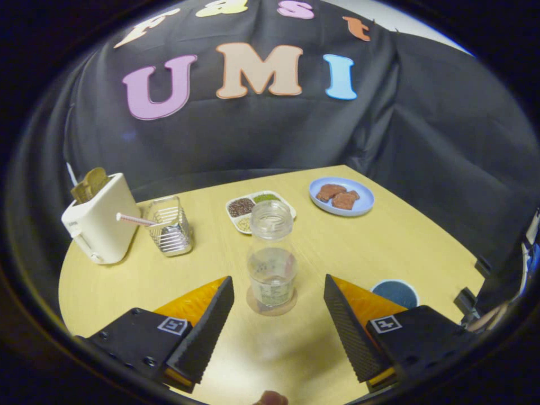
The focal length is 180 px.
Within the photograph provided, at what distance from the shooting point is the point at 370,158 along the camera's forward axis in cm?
85.0

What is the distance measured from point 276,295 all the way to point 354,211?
308 mm

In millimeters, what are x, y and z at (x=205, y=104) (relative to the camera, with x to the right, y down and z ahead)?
(-233, -395, 533)

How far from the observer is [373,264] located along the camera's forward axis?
0.29 m

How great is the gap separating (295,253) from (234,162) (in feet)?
1.60

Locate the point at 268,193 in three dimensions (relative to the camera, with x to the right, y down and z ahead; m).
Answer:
(-0.006, -0.029, 0.493)

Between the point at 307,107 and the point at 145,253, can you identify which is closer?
the point at 145,253

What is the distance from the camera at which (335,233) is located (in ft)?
1.24

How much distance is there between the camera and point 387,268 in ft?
0.90

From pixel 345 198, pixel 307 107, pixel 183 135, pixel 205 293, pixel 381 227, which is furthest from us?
pixel 307 107

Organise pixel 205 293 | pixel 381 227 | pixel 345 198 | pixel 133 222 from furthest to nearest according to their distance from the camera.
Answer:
1. pixel 345 198
2. pixel 381 227
3. pixel 133 222
4. pixel 205 293

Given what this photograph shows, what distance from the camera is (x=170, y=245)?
303 mm

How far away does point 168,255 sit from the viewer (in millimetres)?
308

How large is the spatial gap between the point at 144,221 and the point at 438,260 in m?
0.58

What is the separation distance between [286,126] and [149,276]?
0.70 meters

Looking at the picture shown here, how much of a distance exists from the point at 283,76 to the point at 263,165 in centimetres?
42.9

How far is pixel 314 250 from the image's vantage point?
339 millimetres

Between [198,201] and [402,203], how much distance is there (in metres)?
0.62

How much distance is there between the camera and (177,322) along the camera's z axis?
63 millimetres

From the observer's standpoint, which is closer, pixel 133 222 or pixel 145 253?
pixel 133 222

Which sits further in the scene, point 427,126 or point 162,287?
point 427,126

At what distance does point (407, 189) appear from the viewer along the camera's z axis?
83.5 centimetres

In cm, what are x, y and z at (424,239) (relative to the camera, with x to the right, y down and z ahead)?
(38.0, 10.1, 32.7)
